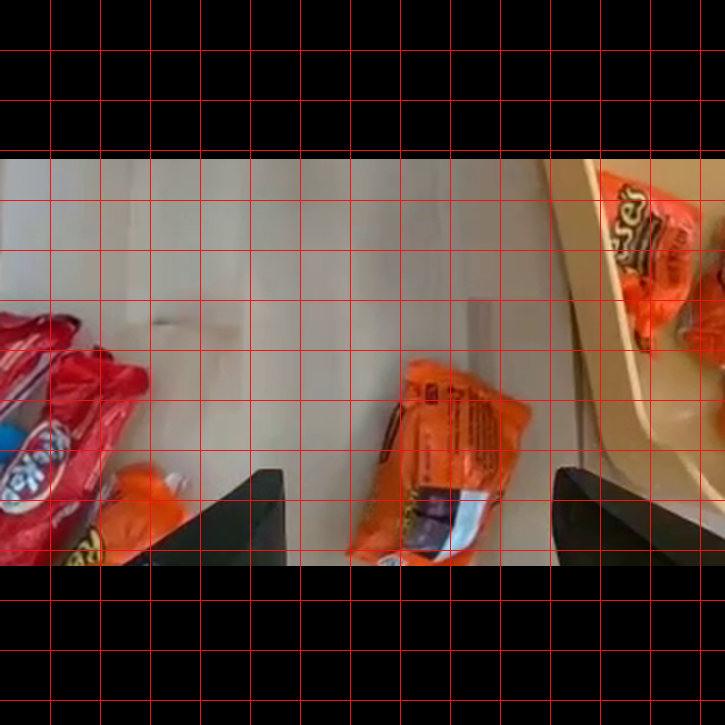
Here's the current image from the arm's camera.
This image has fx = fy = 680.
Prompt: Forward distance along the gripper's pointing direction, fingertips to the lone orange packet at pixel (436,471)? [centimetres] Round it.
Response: about 12 centimeters

